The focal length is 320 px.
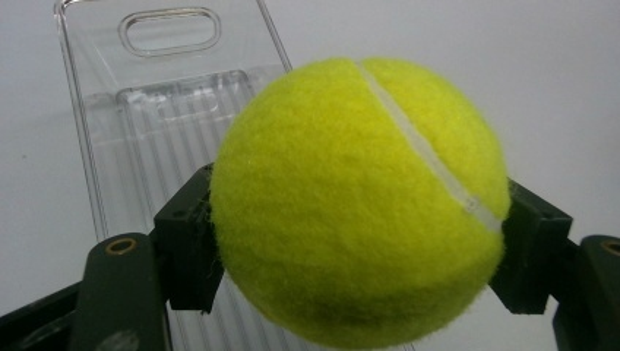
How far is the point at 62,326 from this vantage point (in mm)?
61

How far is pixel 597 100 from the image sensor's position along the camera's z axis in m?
0.330

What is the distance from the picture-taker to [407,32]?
0.305m

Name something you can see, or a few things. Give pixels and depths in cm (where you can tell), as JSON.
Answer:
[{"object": "yellow-green tennis ball", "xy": [358, 201], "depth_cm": 5.6}, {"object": "clear plastic tray", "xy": [132, 110]}]

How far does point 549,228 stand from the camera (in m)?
0.071

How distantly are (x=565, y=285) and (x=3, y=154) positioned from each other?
28.0 cm

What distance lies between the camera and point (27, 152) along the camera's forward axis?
199 mm

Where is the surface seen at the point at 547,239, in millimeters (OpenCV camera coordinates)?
(54, 15, 72)

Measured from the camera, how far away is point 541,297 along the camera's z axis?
77 millimetres

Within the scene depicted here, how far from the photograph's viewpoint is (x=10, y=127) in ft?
0.664

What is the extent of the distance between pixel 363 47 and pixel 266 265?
268 mm

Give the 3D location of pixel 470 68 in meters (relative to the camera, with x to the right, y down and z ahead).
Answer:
(0.155, -0.105, 0.306)

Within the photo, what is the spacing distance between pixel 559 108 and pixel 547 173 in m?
0.081

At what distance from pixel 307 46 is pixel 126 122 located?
0.156 m

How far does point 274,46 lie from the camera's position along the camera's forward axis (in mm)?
266

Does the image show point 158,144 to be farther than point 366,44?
No

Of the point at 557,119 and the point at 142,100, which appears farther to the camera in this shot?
the point at 557,119

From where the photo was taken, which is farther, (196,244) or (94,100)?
(94,100)
